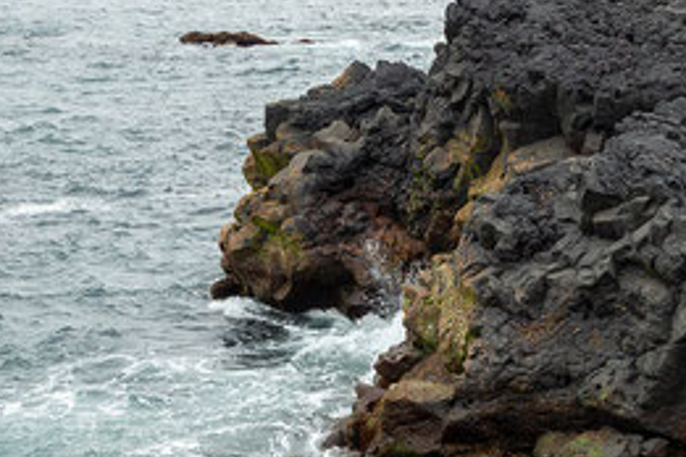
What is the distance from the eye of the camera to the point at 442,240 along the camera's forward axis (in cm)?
3539

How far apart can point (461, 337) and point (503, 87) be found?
921cm

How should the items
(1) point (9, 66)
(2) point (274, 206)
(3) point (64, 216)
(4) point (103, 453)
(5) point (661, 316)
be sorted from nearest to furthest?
(5) point (661, 316)
(4) point (103, 453)
(2) point (274, 206)
(3) point (64, 216)
(1) point (9, 66)

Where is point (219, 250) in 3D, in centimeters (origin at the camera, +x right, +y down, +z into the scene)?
(-404, 74, 4261)

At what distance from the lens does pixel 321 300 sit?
3684 cm

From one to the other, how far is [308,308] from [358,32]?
1802 inches

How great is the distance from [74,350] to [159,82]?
3486 cm

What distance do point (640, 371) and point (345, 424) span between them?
23.6 feet

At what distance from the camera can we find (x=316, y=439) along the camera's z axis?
28.7m

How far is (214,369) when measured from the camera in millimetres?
33325

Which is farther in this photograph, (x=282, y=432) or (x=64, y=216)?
(x=64, y=216)

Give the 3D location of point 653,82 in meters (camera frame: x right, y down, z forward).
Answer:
(8.04, -3.80, 32.03)

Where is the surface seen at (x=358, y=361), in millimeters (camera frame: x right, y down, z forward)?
(428, 3456, 32924)

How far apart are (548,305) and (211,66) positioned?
48.6 m

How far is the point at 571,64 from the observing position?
33133 mm

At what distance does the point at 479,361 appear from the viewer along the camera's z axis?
25471mm

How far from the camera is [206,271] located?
40677 mm

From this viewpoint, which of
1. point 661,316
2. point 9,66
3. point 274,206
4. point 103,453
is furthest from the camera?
point 9,66

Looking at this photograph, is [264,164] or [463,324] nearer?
[463,324]

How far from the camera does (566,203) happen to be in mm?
27959

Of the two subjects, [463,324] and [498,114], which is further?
[498,114]

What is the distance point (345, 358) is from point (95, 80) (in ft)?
131

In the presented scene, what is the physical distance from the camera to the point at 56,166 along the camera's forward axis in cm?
5266
